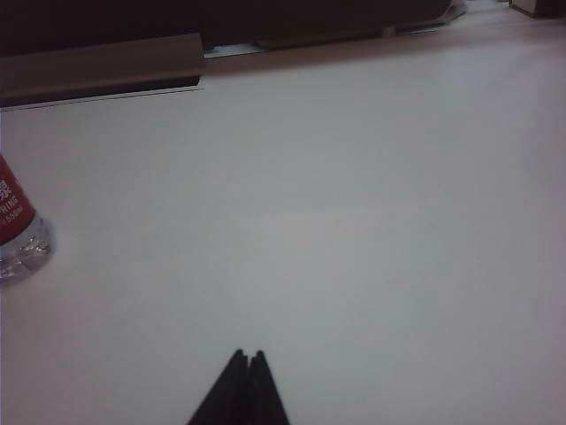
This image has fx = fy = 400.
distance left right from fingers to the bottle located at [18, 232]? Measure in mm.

left: 203

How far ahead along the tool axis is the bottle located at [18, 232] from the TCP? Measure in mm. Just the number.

190

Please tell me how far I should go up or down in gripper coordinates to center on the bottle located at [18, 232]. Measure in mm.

down: 95

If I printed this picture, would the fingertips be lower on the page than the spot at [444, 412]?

no

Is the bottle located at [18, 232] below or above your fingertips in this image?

above

